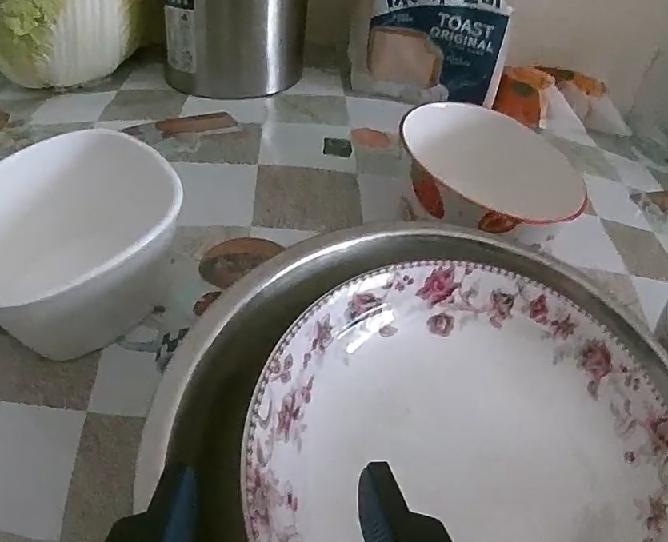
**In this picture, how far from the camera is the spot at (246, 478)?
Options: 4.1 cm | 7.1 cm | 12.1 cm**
12.1 cm

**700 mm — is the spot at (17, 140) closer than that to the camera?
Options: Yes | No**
Yes

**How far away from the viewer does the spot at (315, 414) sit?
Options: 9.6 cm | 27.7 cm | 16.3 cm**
16.3 cm

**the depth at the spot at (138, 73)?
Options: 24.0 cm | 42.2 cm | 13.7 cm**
42.2 cm

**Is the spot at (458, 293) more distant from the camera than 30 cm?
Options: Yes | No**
No

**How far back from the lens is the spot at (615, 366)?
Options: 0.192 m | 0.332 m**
0.192 m

